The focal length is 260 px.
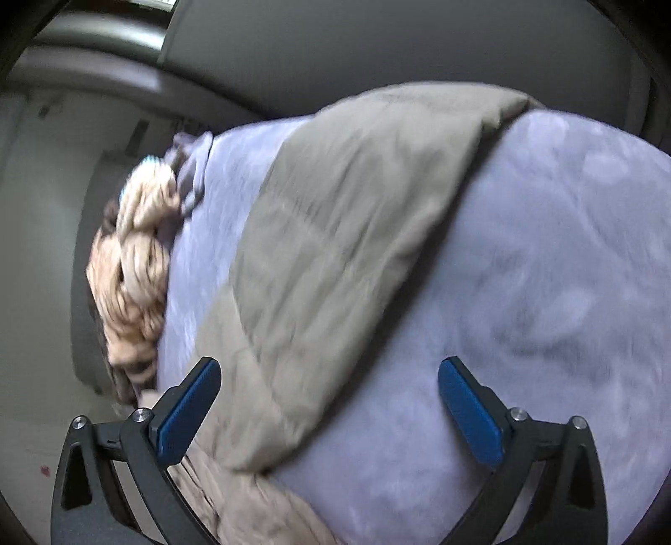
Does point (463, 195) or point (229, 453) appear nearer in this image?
point (463, 195)

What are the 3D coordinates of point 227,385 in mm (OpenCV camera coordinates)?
(-93, 86, 201)

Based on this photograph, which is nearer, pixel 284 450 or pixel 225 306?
pixel 284 450

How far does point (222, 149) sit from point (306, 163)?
0.260 meters

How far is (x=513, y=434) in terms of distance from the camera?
0.158 feet

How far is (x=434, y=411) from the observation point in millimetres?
92

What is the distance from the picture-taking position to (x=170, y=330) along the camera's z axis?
47.8 centimetres

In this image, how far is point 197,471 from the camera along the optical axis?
0.190 m

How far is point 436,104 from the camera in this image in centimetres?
10.6

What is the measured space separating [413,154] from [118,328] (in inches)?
28.15

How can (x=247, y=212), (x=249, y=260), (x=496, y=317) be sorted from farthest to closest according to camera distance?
(x=247, y=212), (x=249, y=260), (x=496, y=317)

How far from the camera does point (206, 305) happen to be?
0.310 meters

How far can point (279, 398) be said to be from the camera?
150mm

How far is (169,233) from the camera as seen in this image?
0.484 metres

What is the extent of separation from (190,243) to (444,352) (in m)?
0.447

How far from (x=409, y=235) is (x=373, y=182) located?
0.119 feet

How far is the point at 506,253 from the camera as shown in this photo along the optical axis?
8.1 cm

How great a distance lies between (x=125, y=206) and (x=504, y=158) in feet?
2.229

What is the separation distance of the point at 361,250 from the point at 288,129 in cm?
16.8

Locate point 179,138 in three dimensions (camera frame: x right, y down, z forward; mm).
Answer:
(-522, -491, 662)

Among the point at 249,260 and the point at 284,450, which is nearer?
the point at 284,450

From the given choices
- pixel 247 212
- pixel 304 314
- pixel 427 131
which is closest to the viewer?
pixel 427 131

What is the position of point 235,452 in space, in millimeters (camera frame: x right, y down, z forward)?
(-87, 147, 183)
